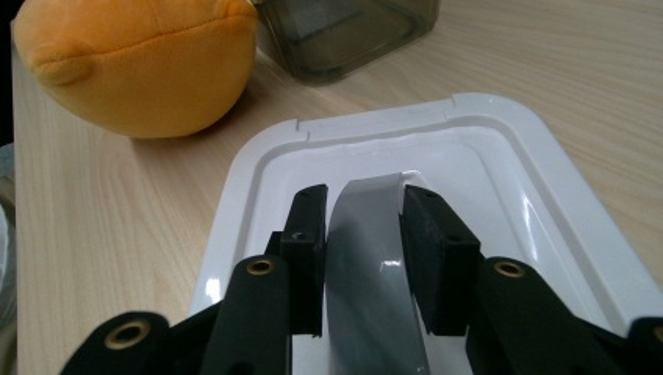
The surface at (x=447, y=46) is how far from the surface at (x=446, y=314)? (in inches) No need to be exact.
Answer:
Best guess: 9 inches.
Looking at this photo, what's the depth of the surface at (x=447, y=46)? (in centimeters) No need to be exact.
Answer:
About 25 centimeters from the camera.
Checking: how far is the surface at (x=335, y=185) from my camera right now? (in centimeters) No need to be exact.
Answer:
The camera is 18 centimeters from the surface at (x=335, y=185).
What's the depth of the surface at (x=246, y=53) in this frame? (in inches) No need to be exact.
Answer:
Maybe 8 inches.
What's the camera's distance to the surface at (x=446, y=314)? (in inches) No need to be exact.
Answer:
The camera is 3 inches from the surface at (x=446, y=314).
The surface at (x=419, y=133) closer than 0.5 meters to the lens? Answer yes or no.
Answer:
Yes.
